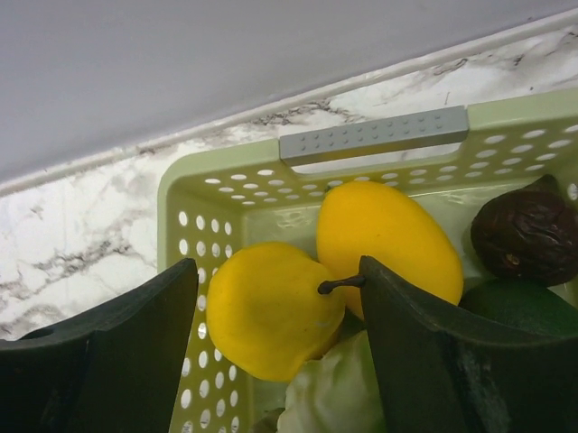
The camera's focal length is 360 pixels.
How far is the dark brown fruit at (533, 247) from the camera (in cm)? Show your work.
Real size ≈ 4.7 cm
Edges: (508, 192), (550, 285)
Size in pixels = √((550 - 508)² + (285 - 192)²) = 102 px
Depth = focal length × real size / size in pixels = 360 × 4.7 / 102 = 16.6 cm
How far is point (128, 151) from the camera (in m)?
0.294
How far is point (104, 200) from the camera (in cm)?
29.4
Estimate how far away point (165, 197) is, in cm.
17.5
